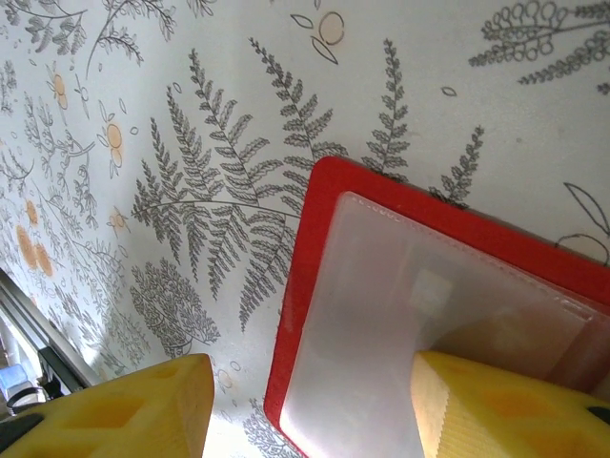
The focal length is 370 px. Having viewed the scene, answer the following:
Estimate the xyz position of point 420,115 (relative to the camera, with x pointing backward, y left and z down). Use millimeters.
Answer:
(-83, -25, -25)

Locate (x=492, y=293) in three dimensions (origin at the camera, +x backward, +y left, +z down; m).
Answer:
(-0.080, -0.040, 0.014)

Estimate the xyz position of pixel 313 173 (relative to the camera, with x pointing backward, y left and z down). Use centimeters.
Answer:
(-10.4, -0.1, -1.5)

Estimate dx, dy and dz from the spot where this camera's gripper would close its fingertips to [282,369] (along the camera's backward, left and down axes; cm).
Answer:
(-4.0, 1.0, 1.5)

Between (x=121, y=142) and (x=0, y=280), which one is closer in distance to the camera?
(x=121, y=142)

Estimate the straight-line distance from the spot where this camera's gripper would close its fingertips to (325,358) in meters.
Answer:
0.025

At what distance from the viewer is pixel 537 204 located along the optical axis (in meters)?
0.073

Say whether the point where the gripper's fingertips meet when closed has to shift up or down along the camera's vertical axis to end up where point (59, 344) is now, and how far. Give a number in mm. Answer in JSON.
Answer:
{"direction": "down", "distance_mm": 70}

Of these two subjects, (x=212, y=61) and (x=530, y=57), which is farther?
(x=212, y=61)

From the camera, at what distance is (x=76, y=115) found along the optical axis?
0.629 feet

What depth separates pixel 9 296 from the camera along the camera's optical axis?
1.382ft

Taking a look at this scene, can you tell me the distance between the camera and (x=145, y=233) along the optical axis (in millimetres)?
177

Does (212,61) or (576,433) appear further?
(212,61)

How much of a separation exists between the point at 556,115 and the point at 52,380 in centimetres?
43.5

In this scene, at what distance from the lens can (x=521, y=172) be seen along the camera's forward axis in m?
0.073

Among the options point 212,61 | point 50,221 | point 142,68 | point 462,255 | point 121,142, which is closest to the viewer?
point 462,255

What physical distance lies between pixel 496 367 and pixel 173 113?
5.14 inches

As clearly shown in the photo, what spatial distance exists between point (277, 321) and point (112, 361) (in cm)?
18.4

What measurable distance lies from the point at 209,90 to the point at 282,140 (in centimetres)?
3.6

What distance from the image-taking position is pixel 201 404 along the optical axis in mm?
84

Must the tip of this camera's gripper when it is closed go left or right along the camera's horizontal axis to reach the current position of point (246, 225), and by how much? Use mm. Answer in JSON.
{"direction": "left", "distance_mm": 22}

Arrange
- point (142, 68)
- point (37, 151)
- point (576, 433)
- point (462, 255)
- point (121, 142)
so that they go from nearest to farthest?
point (576, 433) < point (462, 255) < point (142, 68) < point (121, 142) < point (37, 151)

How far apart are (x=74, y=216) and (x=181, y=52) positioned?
0.153m

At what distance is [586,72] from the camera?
0.207 feet

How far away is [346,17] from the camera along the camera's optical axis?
8.7 cm

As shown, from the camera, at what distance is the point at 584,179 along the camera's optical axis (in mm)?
67

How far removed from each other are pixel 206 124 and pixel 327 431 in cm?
11.3
